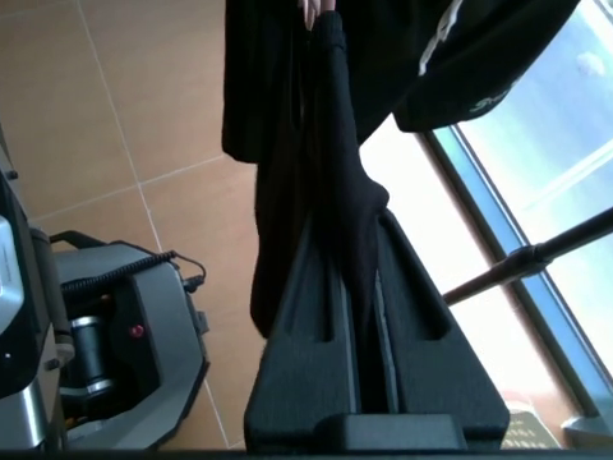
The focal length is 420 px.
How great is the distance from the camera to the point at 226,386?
1199 millimetres

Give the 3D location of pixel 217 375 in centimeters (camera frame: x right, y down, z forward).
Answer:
(-25.8, 42.3, 120.9)

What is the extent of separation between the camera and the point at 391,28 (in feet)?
1.468

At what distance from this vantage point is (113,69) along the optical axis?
150.5 cm

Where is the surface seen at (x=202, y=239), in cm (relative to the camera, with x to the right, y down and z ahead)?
(-33.0, 3.1, 132.5)

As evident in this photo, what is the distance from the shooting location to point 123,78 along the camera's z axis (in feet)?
4.907

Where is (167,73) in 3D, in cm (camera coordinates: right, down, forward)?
(-50.3, -56.9, 151.3)

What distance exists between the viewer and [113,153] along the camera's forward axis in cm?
139.8

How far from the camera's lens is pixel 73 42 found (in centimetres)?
153.2

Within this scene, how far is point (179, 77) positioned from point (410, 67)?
1230 mm

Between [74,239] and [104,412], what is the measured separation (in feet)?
1.395

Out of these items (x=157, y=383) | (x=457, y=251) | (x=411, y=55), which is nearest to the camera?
(x=411, y=55)

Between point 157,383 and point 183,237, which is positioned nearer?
point 157,383

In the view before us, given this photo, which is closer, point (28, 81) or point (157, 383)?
point (157, 383)

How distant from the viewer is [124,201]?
1.346 m

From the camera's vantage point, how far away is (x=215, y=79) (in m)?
1.519

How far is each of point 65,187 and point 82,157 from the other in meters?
0.114

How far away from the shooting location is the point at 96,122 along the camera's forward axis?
4.697 ft

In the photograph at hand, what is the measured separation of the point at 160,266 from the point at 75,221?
489 mm

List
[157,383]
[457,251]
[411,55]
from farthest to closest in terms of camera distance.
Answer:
[457,251], [157,383], [411,55]

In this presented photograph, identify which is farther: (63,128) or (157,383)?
(63,128)

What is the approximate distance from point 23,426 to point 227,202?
3.426 feet

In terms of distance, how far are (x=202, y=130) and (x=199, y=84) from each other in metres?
0.191
